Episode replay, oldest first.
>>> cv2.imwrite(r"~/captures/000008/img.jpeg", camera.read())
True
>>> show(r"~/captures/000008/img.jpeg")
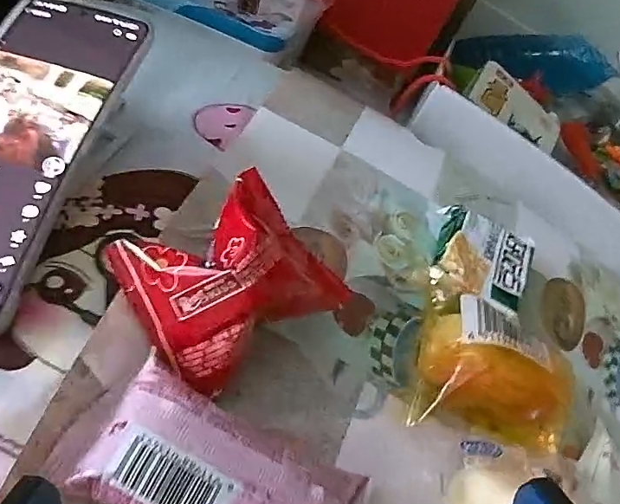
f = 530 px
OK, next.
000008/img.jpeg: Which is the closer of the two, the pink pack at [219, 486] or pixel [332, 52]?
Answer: the pink pack at [219, 486]
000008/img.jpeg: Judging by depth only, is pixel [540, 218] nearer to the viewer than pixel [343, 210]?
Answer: no
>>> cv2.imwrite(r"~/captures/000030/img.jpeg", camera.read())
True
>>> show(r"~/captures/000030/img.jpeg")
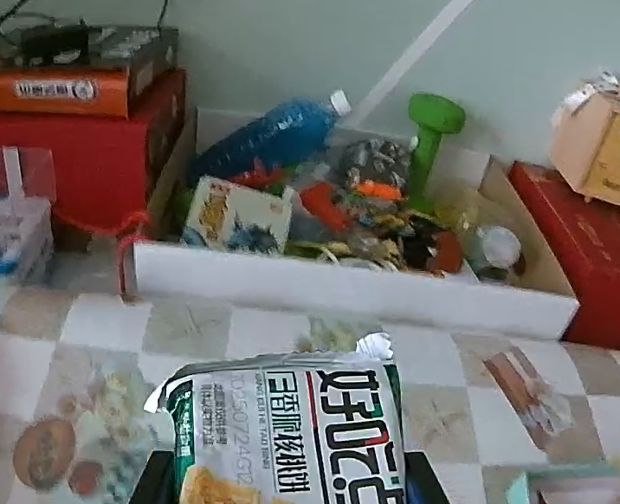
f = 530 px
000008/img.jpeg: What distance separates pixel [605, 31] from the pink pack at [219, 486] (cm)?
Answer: 66.3 centimeters
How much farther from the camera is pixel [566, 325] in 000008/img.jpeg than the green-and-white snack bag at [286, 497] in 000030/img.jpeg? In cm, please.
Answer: 22.1 centimeters
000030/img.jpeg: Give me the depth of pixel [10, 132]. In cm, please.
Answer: 47.9 centimeters
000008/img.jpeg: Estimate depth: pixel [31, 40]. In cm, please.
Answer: 21.7 centimeters
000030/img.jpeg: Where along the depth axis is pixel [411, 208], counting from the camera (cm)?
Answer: 69.0 centimeters
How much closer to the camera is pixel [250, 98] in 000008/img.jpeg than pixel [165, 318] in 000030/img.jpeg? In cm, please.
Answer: 5.7 centimeters
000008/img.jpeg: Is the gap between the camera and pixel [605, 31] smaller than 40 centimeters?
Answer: no
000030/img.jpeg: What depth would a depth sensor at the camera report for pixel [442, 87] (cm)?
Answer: 66.9 centimeters
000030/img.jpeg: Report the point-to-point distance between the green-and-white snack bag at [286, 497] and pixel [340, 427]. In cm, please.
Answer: 1.9 centimeters
